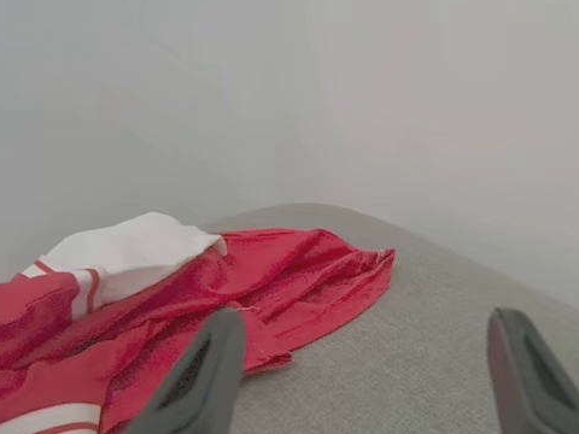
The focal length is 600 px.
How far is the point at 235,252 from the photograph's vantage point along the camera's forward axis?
17.08 inches

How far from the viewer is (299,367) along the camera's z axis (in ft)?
1.137

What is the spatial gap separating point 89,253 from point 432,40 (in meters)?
0.427

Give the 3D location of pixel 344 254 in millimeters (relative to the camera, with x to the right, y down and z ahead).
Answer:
(42, 28, 449)

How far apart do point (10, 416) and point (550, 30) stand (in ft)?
1.611

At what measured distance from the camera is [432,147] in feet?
2.201

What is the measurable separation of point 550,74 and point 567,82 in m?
0.019

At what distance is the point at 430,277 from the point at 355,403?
0.494 ft

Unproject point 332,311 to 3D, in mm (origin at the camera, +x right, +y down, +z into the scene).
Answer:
(29, 62, 395)

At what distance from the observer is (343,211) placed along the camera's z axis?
1.882 feet

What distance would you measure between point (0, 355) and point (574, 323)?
33.9 cm

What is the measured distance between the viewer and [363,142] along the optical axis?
0.773 metres

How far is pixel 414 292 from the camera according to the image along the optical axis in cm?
42.1

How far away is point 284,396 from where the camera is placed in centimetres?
32.6

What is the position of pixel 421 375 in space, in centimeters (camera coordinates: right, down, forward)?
(7.5, 9.0, 33.5)

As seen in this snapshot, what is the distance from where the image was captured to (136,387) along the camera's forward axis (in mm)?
332

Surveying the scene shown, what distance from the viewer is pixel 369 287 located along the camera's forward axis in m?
0.421
